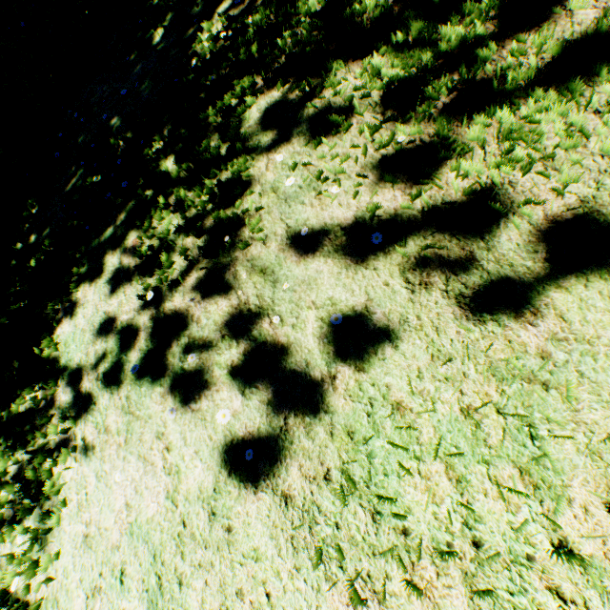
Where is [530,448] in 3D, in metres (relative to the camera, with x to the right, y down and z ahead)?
(1.06, 0.68, 1.44)

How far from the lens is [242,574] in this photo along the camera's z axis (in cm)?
178

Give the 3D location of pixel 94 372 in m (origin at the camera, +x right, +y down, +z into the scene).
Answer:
(-2.05, 0.66, 2.98)

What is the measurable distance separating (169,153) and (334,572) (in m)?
4.04

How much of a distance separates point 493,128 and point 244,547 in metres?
3.02

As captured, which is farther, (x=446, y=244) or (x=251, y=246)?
(x=251, y=246)

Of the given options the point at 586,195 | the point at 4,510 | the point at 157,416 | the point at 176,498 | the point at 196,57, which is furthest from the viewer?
the point at 196,57

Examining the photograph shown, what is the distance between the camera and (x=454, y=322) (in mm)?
1737

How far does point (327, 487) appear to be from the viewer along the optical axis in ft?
5.73

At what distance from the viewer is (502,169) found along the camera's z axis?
6.01ft

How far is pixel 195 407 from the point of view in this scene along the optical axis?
2271 millimetres

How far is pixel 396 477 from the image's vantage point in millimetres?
1624

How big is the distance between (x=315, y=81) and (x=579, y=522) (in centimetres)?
343

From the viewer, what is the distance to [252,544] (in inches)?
71.4

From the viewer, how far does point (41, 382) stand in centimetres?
338

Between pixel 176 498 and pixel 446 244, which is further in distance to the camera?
pixel 176 498

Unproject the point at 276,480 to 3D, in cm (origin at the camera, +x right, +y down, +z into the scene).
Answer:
(-17, 108, 187)

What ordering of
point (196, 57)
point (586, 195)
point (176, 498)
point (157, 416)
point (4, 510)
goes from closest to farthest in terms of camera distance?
1. point (586, 195)
2. point (176, 498)
3. point (157, 416)
4. point (4, 510)
5. point (196, 57)

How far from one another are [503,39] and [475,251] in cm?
156

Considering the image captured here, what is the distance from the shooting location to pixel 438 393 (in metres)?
1.66

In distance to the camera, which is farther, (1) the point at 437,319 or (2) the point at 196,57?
(2) the point at 196,57

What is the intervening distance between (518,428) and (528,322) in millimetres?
539

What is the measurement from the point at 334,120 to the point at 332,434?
7.54 ft
